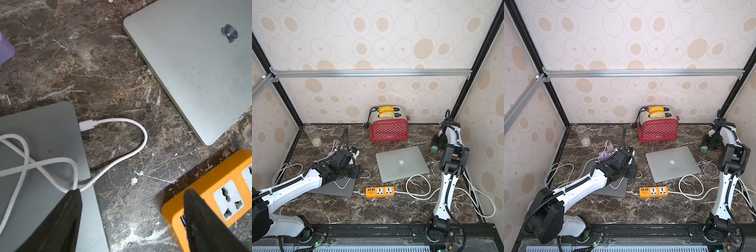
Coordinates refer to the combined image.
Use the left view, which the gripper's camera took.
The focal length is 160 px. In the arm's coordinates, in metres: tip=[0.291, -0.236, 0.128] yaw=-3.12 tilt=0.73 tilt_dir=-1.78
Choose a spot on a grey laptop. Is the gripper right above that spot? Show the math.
Grey laptop: pixel (41, 123)
Spot straight below the gripper: (112, 171)
Gap right in the image ≈ -0.085 m
Gap up in the image ≈ 0.055 m
Image right, in the arm's axes = (cos(yaw), sin(yaw)) = (cos(-3.12), sin(-3.12)) = (-1.000, -0.022)
Image up, in the arm's axes = (-sin(yaw), cos(yaw)) = (0.022, -1.000)
Move = gap right × image right + gap up × image up = -0.085 × (-1.000, -0.022) + 0.055 × (0.022, -1.000) = (0.086, -0.053) m
New position = tip + move = (0.291, -0.236) + (0.086, -0.053) = (0.377, -0.289) m
Distance to move = √(0.086² + (-0.053)²) = 0.101 m
Lined up (within 0.02 m)? 0.101 ≥ 0.02, so no
